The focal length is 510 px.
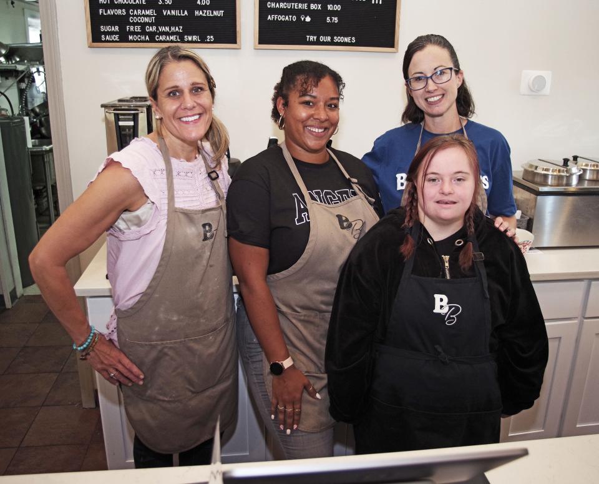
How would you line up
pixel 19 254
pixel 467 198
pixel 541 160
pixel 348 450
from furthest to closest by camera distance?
pixel 19 254, pixel 541 160, pixel 348 450, pixel 467 198

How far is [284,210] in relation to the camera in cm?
131

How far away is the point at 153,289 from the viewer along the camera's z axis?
1.27m

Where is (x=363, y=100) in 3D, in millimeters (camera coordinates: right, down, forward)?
(295, -654, 2342)

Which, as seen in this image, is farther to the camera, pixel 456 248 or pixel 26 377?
pixel 26 377

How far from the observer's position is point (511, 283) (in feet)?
4.13

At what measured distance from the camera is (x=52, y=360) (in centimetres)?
297

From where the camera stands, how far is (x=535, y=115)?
2457mm

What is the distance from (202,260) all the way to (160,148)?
31cm

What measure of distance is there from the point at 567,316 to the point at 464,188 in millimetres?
1126

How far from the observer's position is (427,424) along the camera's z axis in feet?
4.10

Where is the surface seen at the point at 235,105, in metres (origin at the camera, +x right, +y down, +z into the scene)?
(-0.29, -0.61, 2.27)

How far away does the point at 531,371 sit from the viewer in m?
1.31

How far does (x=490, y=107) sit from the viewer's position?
7.94ft

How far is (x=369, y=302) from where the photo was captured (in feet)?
4.12

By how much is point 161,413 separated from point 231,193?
63 centimetres

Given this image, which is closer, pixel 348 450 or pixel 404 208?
pixel 404 208

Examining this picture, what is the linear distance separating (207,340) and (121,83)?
1350 millimetres

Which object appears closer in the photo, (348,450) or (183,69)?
(183,69)

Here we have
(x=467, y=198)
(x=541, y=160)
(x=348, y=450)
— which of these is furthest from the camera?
(x=541, y=160)

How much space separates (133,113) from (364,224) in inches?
38.0

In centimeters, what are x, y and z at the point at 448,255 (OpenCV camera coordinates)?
(37, 3, 126)

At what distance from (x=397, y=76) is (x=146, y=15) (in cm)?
112
